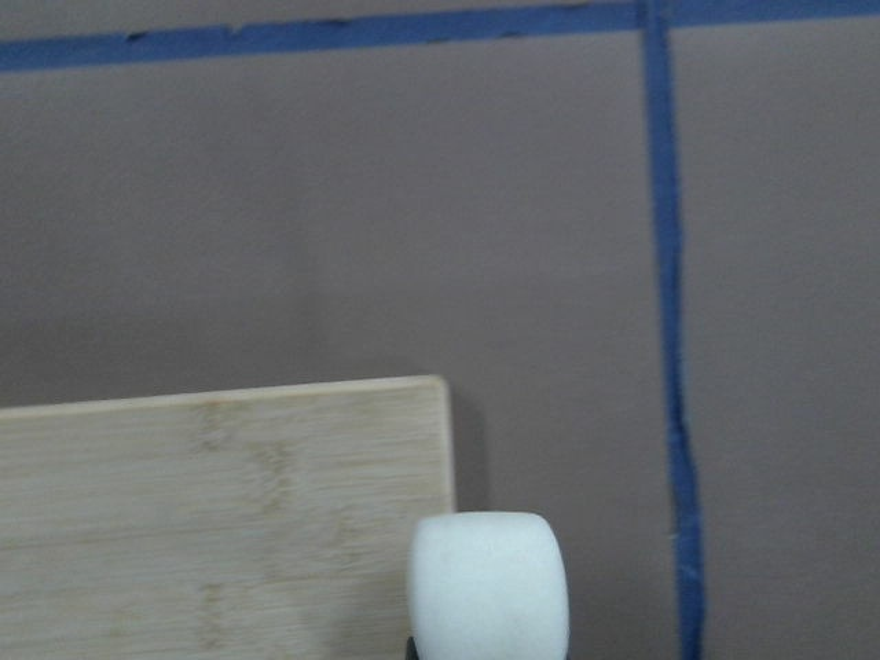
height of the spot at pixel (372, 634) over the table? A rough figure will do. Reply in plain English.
The spot at pixel (372, 634) is 21 millimetres above the table.
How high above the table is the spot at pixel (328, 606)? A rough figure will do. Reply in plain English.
The spot at pixel (328, 606) is 20 millimetres above the table.
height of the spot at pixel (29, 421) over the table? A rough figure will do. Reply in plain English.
Measured up from the table, the spot at pixel (29, 421) is at 18 millimetres.
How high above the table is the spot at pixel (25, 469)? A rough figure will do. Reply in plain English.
Measured up from the table, the spot at pixel (25, 469) is at 18 millimetres.
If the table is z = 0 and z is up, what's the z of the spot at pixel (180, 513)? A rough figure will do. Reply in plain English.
The spot at pixel (180, 513) is 19 millimetres above the table.
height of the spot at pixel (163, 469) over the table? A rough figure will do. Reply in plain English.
The spot at pixel (163, 469) is 18 millimetres above the table.
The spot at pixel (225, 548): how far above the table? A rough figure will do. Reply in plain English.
The spot at pixel (225, 548) is 19 millimetres above the table.
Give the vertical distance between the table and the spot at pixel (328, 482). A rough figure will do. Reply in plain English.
Relative to the table, the height of the spot at pixel (328, 482) is 19 millimetres.
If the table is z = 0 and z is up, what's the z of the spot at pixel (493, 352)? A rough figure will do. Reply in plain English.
The spot at pixel (493, 352) is 0 millimetres above the table.
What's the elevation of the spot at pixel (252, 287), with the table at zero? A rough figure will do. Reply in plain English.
The spot at pixel (252, 287) is 0 millimetres above the table.
